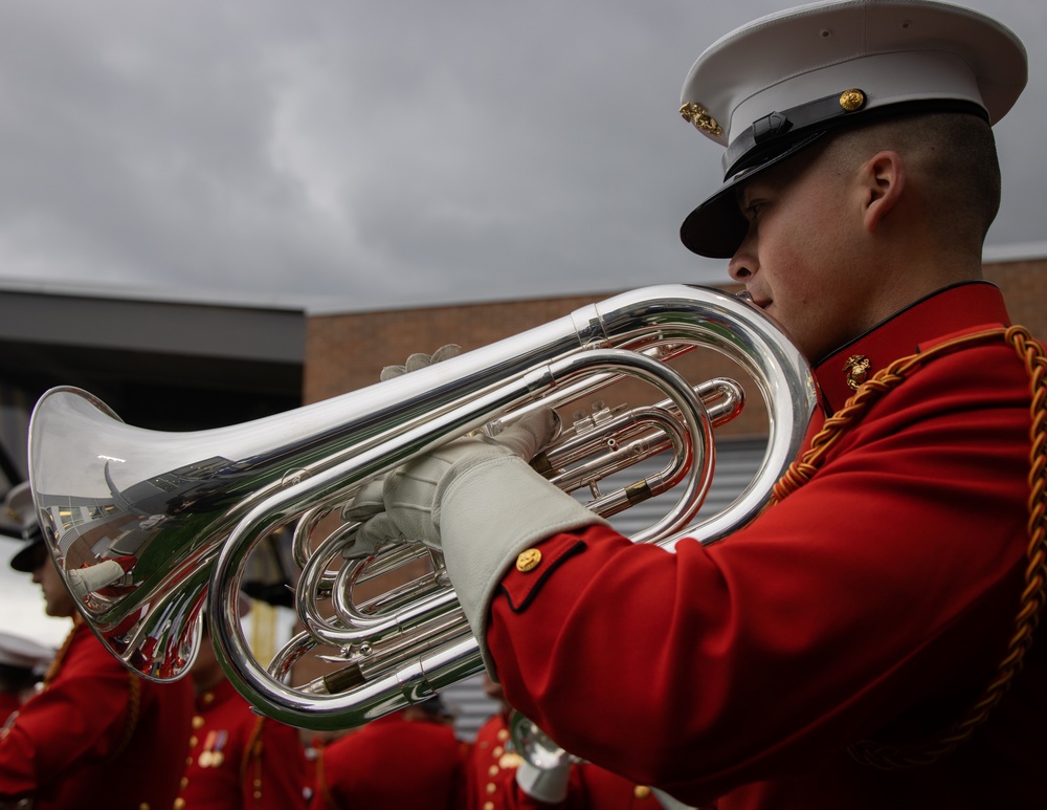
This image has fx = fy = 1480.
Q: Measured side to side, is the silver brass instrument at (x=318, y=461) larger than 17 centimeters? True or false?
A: True.
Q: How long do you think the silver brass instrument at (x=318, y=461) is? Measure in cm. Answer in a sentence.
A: Physically, the silver brass instrument at (x=318, y=461) is about 63.5 centimeters in length.
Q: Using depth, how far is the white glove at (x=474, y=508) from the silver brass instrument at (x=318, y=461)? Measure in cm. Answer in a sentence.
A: The straight-line distance between the white glove at (x=474, y=508) and the silver brass instrument at (x=318, y=461) is 22.0 centimeters.
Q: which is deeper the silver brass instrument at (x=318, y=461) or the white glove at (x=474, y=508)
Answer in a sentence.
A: Of the silver brass instrument at (x=318, y=461) and the white glove at (x=474, y=508), the one farther from the camera is the silver brass instrument.
